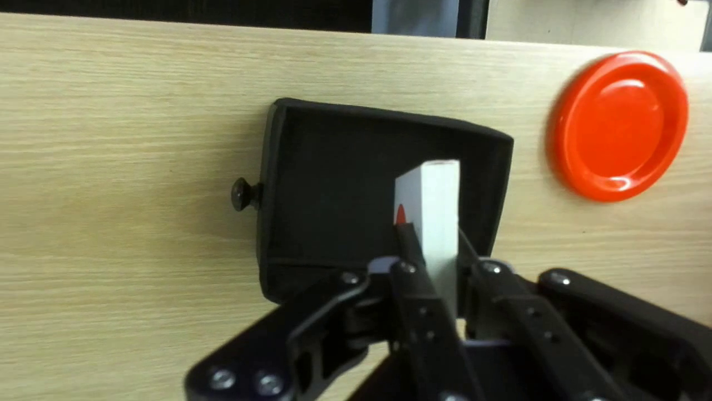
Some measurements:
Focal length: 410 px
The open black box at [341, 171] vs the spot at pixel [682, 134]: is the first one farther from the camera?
No
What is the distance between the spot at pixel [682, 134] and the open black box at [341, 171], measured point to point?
0.334 metres
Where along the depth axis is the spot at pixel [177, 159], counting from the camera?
0.306 metres
